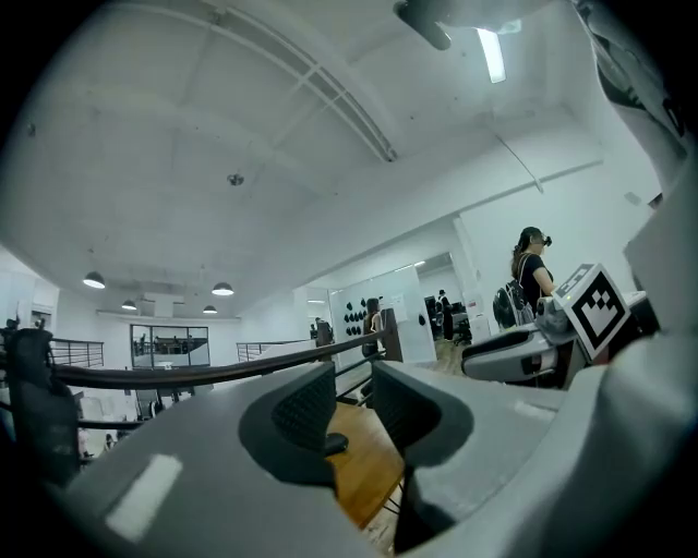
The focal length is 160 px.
> Find out if the spot at pixel column 225, row 255 is farther than 500 cm from the camera
True or false?
false
> Range to the spot at pixel column 483, row 253 (cm)? Roughly is fine.
151
> When you look at this picture and think about how far things are from the camera, which would you say is nearer, the spot at pixel column 320, row 140 or the spot at pixel column 416, row 326?
spot at pixel column 320, row 140
